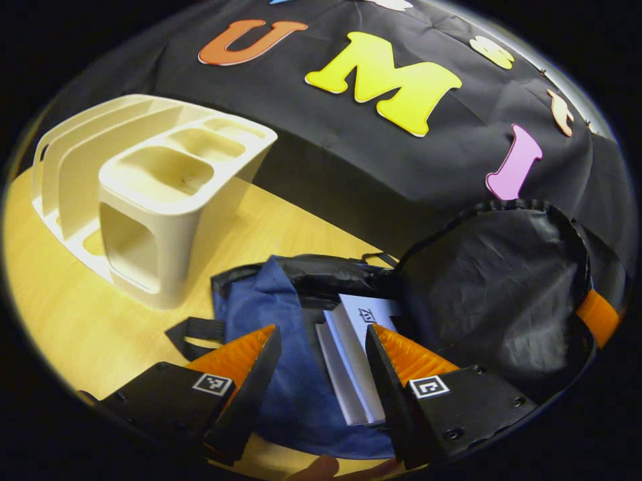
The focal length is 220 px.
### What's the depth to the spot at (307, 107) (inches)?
About 16.6 inches.

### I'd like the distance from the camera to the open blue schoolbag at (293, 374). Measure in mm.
About 170 millimeters.

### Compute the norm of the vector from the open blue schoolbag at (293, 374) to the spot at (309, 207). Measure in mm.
About 458 millimeters.

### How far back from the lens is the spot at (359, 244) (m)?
About 0.578 meters.

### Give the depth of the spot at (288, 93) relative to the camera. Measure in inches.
About 15.9 inches.

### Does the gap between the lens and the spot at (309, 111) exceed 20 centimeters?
Yes.

